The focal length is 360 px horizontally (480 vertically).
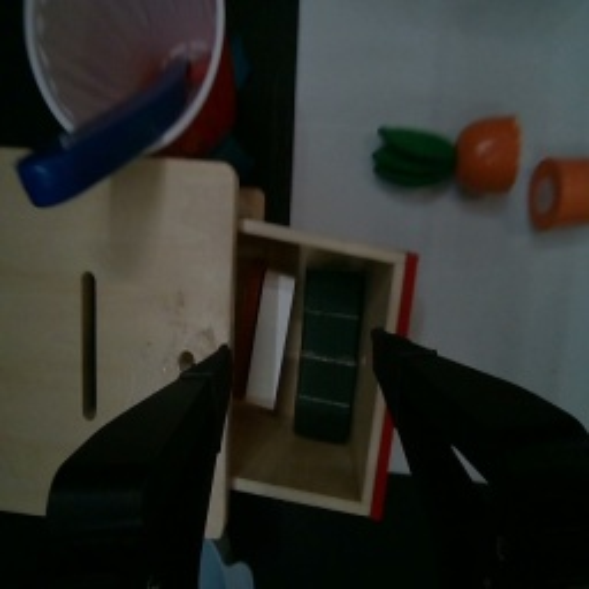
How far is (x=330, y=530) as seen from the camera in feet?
1.184

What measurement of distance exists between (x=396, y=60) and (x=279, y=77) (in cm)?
11.4

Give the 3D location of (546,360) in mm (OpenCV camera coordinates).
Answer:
(244, 46, 348)

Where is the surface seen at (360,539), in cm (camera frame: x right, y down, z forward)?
(6.5, 18.3, 36.1)

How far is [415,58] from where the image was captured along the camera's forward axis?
1.133 feet

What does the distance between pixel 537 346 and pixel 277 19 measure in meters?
0.348

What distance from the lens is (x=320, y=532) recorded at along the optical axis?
361 millimetres

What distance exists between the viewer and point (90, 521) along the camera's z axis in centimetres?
6.9

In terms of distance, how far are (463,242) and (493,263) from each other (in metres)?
0.033

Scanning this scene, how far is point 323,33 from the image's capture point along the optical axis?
13.65 inches

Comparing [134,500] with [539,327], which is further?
[539,327]

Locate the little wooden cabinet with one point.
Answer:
(116, 300)

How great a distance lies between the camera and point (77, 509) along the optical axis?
0.069 metres

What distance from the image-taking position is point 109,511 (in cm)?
6.9

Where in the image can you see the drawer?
(320, 380)

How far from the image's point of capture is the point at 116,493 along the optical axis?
7.0 cm

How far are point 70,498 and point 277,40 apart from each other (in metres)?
0.354
